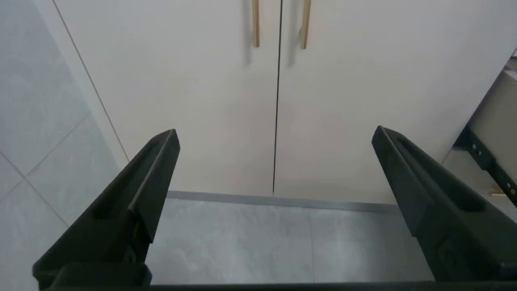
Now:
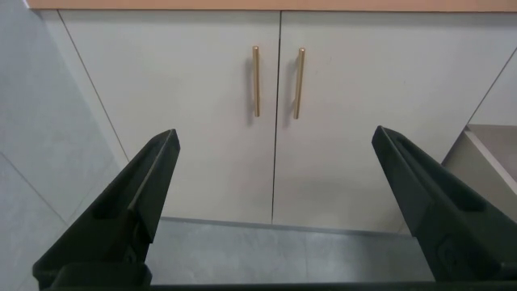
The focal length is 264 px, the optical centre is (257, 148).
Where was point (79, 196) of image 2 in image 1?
[45, 151]
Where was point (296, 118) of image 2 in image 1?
[303, 49]
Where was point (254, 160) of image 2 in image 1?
[253, 112]
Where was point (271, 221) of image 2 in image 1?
[272, 194]
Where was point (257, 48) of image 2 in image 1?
out of view
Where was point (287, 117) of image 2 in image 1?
[293, 52]
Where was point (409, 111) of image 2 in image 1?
[440, 38]
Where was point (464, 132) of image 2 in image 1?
[504, 69]
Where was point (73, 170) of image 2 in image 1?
[36, 116]
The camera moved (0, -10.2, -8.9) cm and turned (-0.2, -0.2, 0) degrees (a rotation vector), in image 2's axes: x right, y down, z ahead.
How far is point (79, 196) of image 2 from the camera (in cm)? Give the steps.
Same point in image 1: (45, 151)
Lens distortion: small
With the camera's turn undone = (45, 151) rotated by (0.2, 0.2, 0) degrees = (47, 150)
Disparity in y = 150 - 196 = -46 px
Pixels from centre = 150 - 148 = 2 px
Depth = (focal length · move down - pixels from centre · move ahead) / disparity = (264 · (-10.2) - 2 · (-8.9)) / (-46) = (-2692.8 - (-17.8)) / (-46) = -2675 / (-46) = 58.2 cm
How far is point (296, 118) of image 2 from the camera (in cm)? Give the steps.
Same point in image 1: (303, 49)
Lens distortion: small
With the camera's turn undone = (303, 49) rotated by (0.2, 0.2, 0) degrees = (304, 48)
Disparity in y = 48 - 118 = -70 px
Pixels from centre = 48 - 148 = -100 px
Depth = (focal length · move down - pixels from centre · move ahead) / disparity = (264 · (-10.2) - (-100) · (-8.9)) / (-70) = (-2692.8 - 890) / (-70) = -3582.8 / (-70) = 51.2 cm
